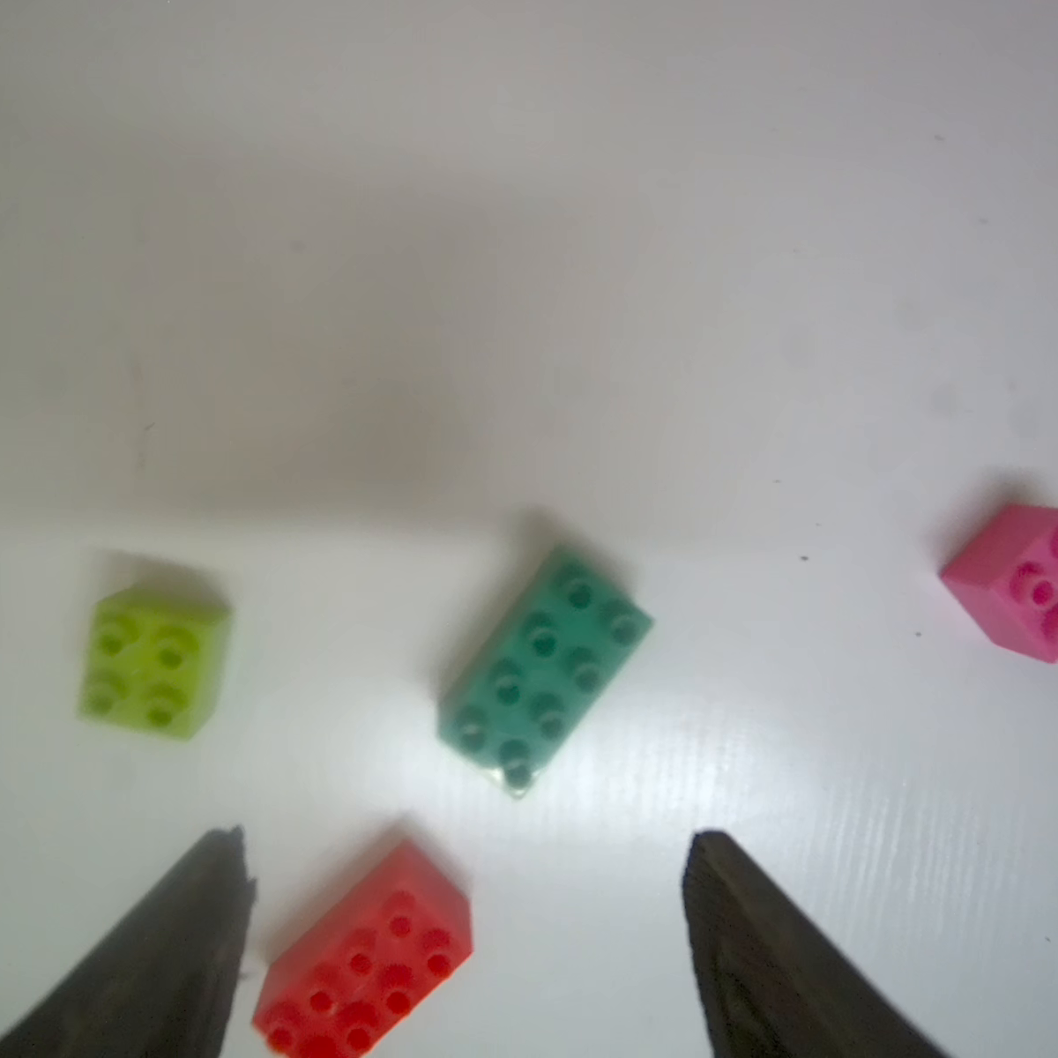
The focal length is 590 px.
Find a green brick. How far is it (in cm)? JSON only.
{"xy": [554, 655], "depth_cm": 16.4}
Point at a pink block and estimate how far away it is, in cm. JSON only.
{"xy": [1036, 582], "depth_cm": 16.9}
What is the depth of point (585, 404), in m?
0.177
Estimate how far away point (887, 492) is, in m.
0.184
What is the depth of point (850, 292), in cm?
17.7
